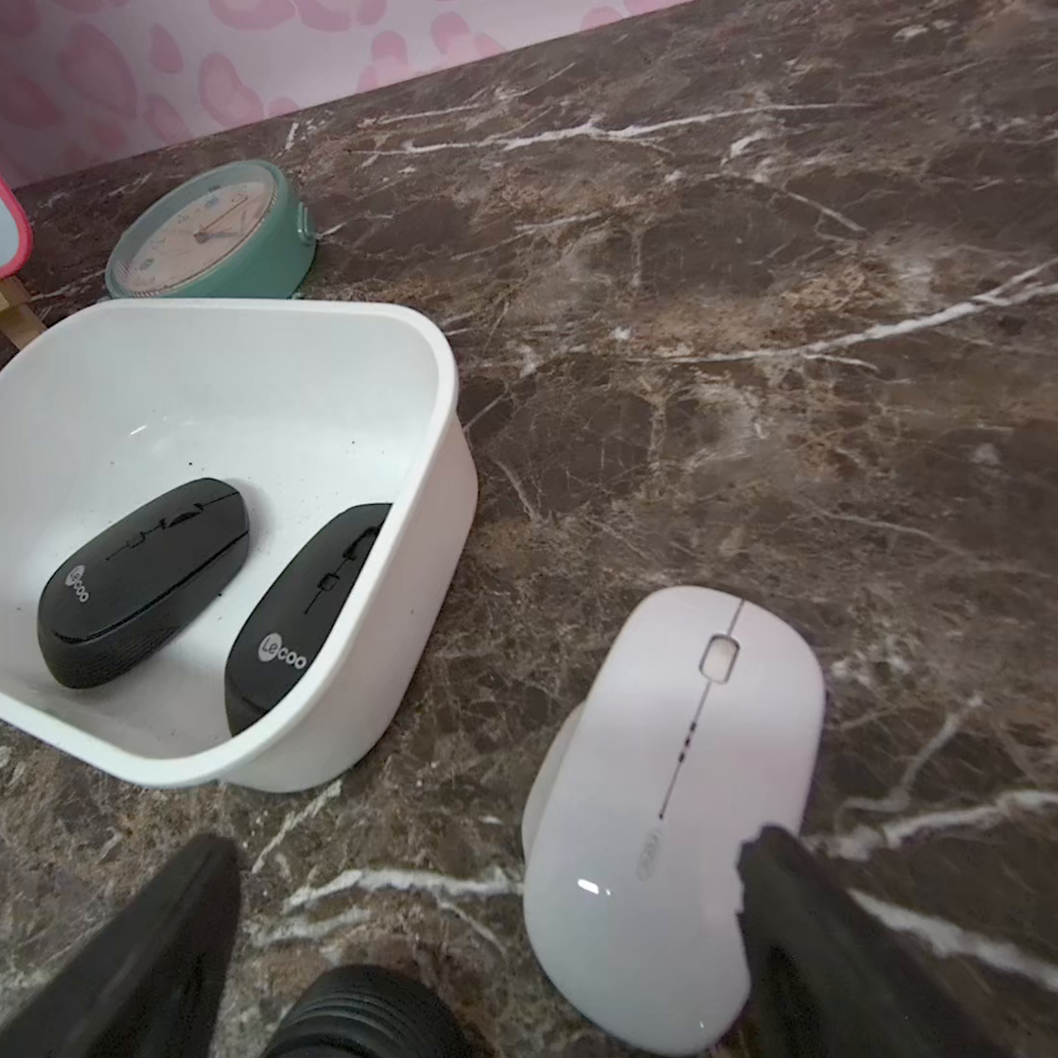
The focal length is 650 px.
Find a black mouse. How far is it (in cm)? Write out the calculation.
Pixel: (149, 573)
Edges: (106, 530), (180, 629)
Size in pixels = √((180 - 106)² + (629 - 530)²) = 124 px
Real size ≈ 5.1 cm
Depth = focal length · real size / size in pixels = 650 · 5.1 / 124 = 26.7 cm
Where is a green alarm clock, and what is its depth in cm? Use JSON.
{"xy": [226, 241], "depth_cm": 38.2}
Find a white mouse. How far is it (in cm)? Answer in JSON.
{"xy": [680, 760], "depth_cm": 16.1}
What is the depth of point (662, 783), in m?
0.159
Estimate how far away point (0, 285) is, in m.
0.402
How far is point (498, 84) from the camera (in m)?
0.454
